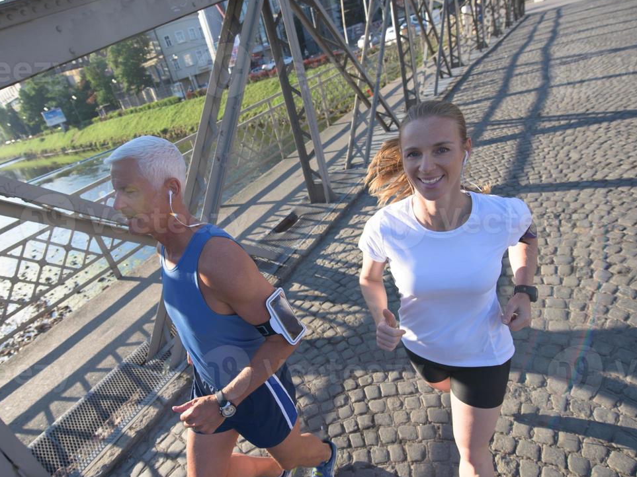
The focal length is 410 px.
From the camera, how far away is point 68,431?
2.89 metres

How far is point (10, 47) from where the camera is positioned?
2104 millimetres

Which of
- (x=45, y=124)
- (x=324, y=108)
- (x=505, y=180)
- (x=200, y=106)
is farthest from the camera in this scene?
(x=45, y=124)

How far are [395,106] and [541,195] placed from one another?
23.4ft

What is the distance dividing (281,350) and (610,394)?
2108 millimetres

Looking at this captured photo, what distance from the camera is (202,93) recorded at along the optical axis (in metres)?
23.8

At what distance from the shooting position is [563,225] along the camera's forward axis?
169 inches

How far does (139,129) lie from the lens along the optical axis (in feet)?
73.1

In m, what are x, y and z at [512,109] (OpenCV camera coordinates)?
(3.75, -2.54, 8.60)

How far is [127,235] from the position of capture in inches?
123

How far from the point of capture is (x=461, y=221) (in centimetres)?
175

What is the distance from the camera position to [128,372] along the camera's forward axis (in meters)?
3.43

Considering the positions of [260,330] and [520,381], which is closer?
[260,330]

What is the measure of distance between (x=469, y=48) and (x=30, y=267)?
17389mm

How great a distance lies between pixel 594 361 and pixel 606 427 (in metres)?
0.51

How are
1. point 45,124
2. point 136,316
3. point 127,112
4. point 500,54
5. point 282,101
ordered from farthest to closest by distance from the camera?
point 45,124
point 127,112
point 500,54
point 282,101
point 136,316

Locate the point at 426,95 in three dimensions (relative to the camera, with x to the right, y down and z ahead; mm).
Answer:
(2747, -3765, 11214)

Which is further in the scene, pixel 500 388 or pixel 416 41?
pixel 416 41

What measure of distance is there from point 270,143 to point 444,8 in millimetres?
6653

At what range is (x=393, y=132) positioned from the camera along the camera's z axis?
845cm

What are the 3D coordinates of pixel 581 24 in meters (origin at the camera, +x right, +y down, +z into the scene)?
(9.50, -7.86, 16.41)

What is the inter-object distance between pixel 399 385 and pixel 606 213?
294 centimetres

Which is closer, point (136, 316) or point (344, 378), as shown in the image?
point (344, 378)
